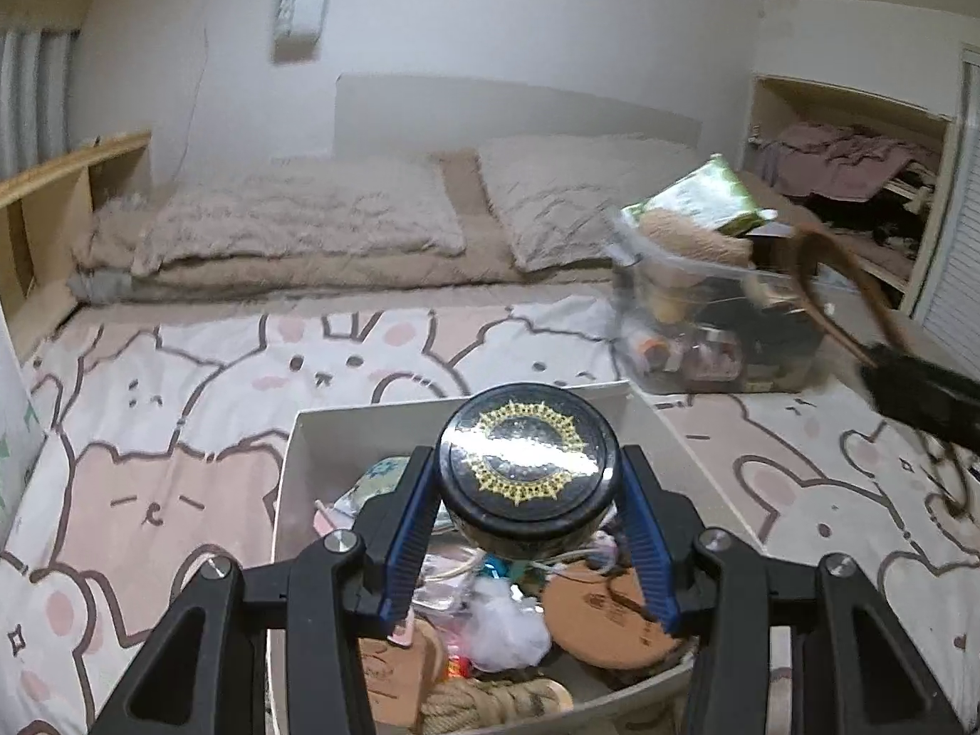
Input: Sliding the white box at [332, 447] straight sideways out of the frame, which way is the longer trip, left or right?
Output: right
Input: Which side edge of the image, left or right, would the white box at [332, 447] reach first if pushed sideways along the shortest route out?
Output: left
